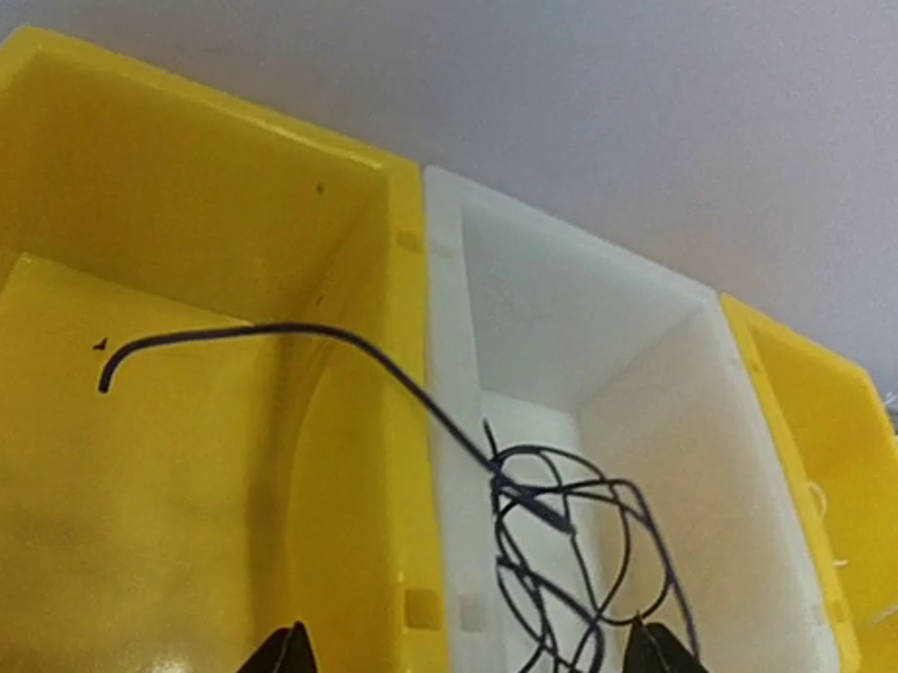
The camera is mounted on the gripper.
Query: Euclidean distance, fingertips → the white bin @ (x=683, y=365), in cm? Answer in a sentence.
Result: From the end effector fingertips to the white bin @ (x=683, y=365) it is 15.0 centimeters.
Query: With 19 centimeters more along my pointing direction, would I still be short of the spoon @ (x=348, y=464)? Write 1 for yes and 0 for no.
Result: The camera can't see the spoon from here.
